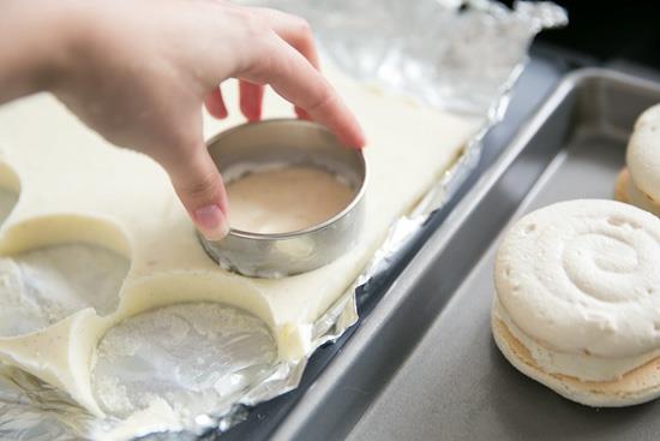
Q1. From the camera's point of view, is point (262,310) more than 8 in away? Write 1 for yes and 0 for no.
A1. 1

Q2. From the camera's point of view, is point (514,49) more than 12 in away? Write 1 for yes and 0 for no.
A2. 1

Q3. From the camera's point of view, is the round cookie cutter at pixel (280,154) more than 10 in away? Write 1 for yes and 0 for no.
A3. 1

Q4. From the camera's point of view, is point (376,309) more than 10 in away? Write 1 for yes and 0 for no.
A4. 1

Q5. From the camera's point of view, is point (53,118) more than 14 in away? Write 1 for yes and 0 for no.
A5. 1

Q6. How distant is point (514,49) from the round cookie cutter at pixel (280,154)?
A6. Roughly 143 mm.

